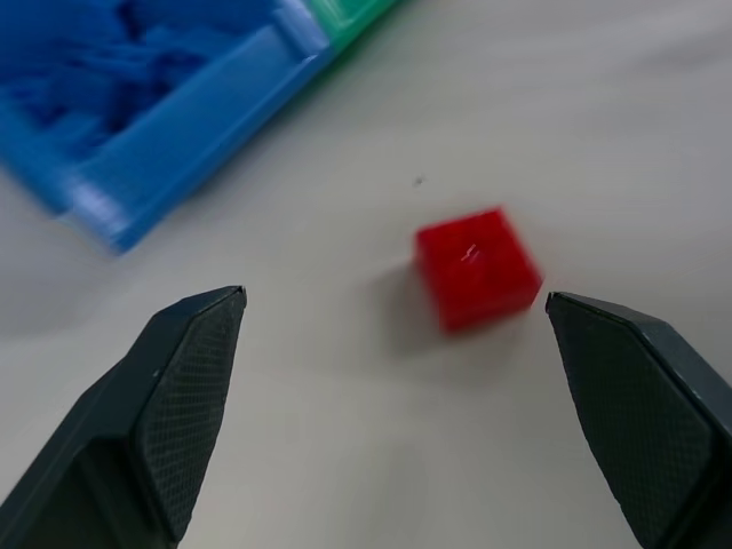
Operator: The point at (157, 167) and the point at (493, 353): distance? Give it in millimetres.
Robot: Just about 130 millimetres.
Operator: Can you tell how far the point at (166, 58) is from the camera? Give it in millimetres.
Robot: About 214 millimetres.
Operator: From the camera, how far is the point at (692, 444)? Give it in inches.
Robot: I'd say 2.4 inches.
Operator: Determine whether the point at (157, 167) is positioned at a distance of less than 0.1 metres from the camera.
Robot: nope
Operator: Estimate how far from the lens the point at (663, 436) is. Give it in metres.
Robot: About 0.065 metres.
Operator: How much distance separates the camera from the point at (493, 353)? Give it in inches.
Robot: The point at (493, 353) sits about 5.5 inches away.
